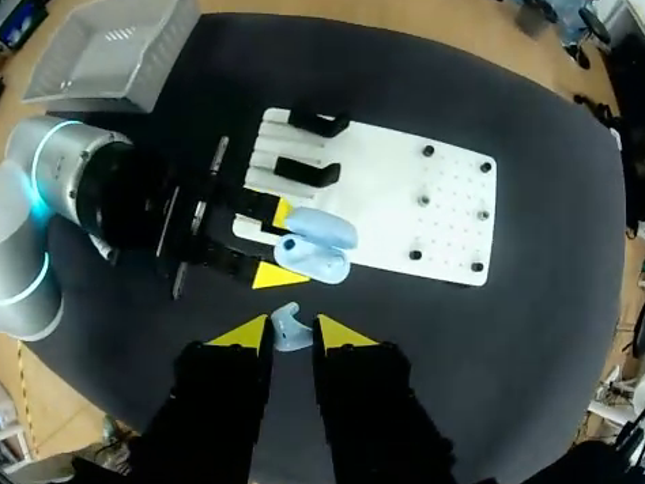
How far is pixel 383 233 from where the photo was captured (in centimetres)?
30.5

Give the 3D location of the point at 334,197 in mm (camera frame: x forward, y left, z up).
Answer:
(308, -13, 47)

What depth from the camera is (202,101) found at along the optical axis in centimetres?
32.4

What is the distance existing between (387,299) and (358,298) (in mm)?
31

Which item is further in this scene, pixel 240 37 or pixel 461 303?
pixel 240 37

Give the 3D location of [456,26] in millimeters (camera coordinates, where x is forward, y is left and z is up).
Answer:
(1134, -777, 1163)

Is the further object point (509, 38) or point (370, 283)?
point (509, 38)

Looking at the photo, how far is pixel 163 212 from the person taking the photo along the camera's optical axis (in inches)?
7.35

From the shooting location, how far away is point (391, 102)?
32.2cm

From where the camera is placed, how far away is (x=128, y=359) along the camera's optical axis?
0.297 metres

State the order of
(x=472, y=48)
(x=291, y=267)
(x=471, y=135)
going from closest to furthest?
(x=291, y=267) → (x=471, y=135) → (x=472, y=48)

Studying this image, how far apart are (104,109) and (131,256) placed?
24.1cm

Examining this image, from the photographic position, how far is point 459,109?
12.62 inches

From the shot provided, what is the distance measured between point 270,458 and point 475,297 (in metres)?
0.324

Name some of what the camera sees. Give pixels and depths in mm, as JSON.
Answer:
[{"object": "open case", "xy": [310, 245], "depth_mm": 185}]

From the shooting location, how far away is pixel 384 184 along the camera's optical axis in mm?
309

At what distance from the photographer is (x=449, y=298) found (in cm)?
30.4

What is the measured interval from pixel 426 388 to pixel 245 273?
255 millimetres
